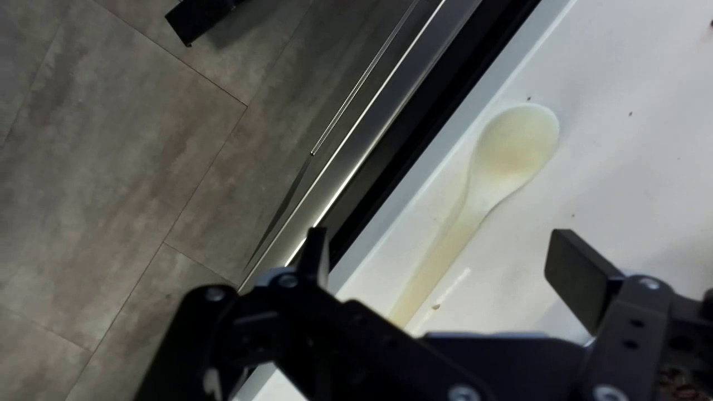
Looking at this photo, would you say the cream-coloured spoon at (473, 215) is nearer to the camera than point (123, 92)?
yes
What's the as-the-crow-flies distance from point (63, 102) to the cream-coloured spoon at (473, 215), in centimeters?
117.1 cm
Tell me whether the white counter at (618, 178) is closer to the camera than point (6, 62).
yes
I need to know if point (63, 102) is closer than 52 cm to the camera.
no
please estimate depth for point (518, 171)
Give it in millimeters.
202 mm
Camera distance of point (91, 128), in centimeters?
104.5 cm
